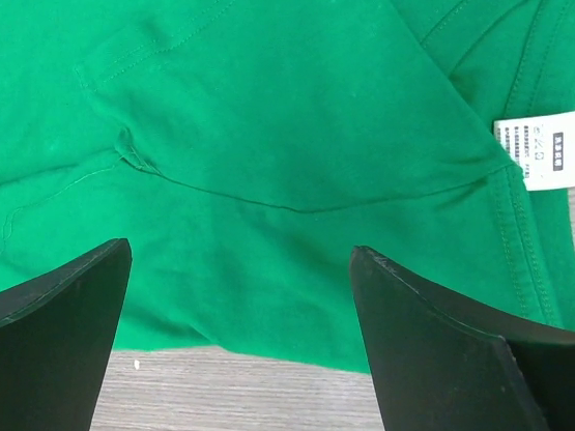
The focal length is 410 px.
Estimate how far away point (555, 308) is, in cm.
17.5
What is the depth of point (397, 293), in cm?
10.4
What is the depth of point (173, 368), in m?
0.252
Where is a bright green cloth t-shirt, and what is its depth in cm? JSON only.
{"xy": [251, 118], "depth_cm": 22.0}
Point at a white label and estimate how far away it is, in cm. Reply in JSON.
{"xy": [539, 144], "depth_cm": 17.4}
